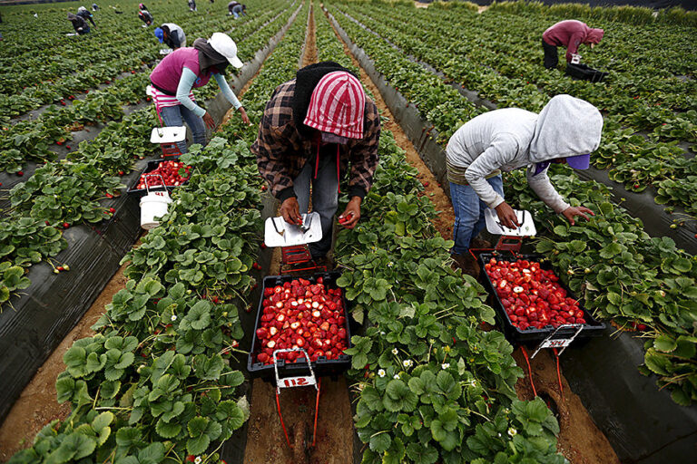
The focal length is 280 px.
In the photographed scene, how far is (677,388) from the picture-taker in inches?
78.0

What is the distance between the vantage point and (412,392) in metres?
1.77

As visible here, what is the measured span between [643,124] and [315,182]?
6390 mm

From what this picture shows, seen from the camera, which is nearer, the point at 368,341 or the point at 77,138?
the point at 368,341

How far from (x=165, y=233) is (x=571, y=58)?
1185cm

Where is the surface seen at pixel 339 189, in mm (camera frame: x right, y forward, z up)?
(-102, 3338, 500)

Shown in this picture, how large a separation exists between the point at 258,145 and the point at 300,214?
2.48 feet

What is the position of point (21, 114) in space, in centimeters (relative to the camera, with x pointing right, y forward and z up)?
(-719, 620, 258)

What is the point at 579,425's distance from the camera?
2.52m

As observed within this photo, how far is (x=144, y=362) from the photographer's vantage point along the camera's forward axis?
79.6 inches

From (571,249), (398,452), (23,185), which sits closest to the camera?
(398,452)

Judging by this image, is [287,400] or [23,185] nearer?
[287,400]

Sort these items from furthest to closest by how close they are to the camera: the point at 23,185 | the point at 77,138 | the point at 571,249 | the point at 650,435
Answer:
the point at 77,138 > the point at 23,185 > the point at 571,249 > the point at 650,435

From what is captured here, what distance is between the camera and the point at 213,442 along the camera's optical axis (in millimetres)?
1909

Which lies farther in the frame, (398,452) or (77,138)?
(77,138)

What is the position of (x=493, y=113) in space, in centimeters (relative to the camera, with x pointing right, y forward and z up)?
(147, 285, 120)

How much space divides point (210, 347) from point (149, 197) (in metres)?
2.63

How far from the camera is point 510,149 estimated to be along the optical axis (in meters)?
2.44

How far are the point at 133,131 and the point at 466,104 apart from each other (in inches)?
257

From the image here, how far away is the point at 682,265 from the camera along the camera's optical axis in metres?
2.55

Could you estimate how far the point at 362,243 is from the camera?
9.78ft

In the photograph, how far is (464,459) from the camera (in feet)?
5.39

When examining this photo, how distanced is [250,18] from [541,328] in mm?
31505
